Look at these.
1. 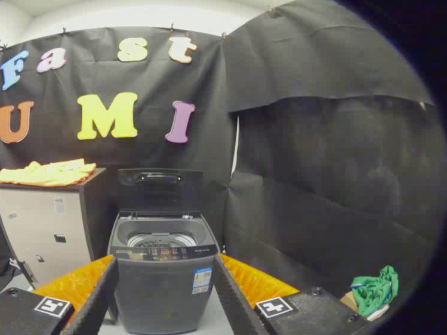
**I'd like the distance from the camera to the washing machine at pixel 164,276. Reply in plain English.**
The washing machine at pixel 164,276 sits about 49.6 cm away.

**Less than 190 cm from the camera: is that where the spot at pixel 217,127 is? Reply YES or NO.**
YES.

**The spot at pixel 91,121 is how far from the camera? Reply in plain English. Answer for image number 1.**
88.2 cm or so.

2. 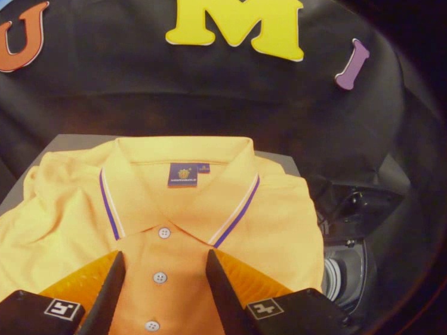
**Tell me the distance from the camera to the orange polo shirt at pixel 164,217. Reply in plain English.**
13.7 cm from the camera.

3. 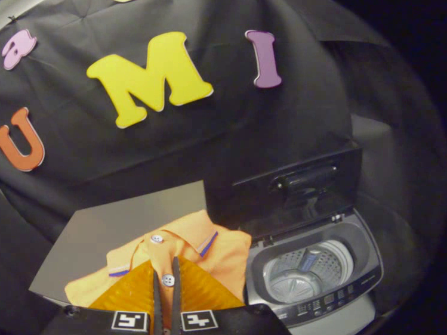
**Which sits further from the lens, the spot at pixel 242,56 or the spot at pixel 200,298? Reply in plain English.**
That would be the spot at pixel 242,56.

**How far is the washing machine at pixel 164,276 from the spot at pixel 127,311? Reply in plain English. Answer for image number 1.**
Roughly 32.0 cm in a straight line.

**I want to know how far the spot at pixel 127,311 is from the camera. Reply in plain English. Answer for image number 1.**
Estimated at 48.3 cm.

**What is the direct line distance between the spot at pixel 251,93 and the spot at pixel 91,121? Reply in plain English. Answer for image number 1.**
Approximately 90.3 cm.

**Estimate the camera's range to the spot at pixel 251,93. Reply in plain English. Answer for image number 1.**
It's roughly 96.2 cm from the lens.

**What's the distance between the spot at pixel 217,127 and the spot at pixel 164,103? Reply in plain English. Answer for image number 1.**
Looks like 36.7 cm.

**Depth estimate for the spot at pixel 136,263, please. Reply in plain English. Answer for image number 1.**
Somewhere near 46.2 cm.

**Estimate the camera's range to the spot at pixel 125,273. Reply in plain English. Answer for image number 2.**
Estimated at 9.6 cm.

